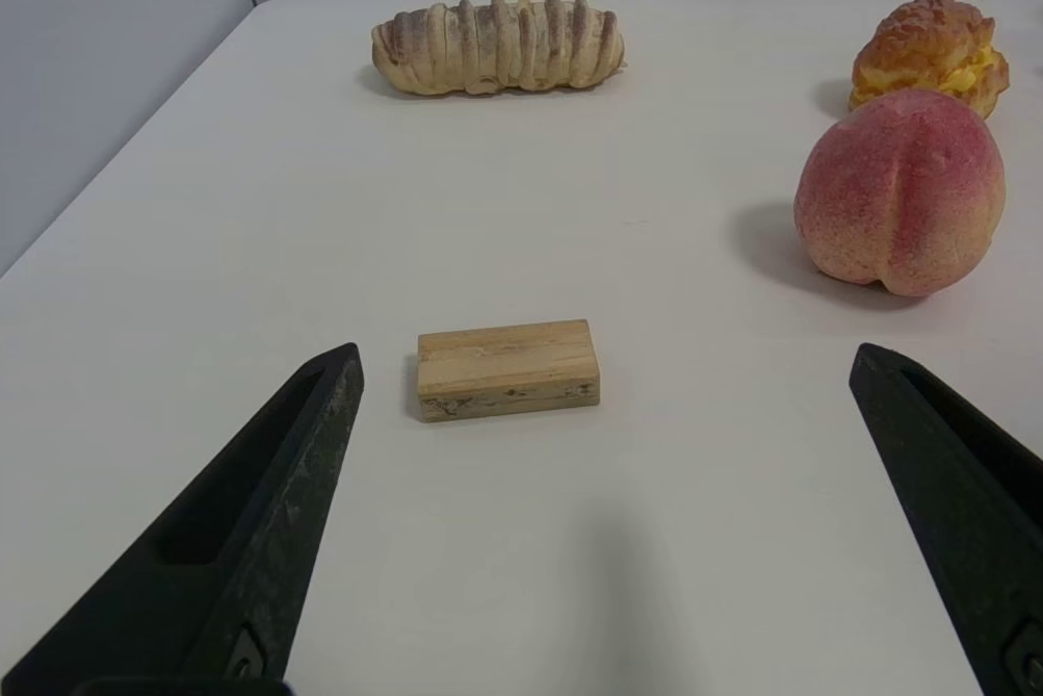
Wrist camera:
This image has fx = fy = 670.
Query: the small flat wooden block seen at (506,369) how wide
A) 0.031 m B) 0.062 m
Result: A
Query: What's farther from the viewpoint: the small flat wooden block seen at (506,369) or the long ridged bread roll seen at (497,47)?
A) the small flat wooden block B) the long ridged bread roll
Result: B
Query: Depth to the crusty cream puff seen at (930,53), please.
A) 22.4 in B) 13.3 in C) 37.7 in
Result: B
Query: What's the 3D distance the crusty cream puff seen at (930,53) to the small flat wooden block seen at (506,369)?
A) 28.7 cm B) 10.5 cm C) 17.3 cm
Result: A
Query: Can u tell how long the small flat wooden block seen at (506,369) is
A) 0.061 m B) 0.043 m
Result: A
